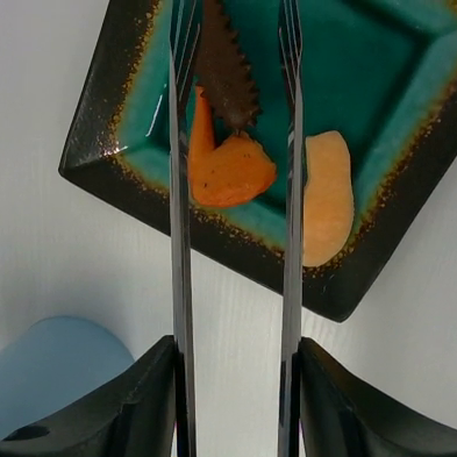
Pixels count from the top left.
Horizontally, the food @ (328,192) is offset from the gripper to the right.
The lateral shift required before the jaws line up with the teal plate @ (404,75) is 9.1 cm to the right.
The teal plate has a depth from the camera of 24.6 cm.
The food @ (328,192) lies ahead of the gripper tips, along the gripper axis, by 12.8 cm.
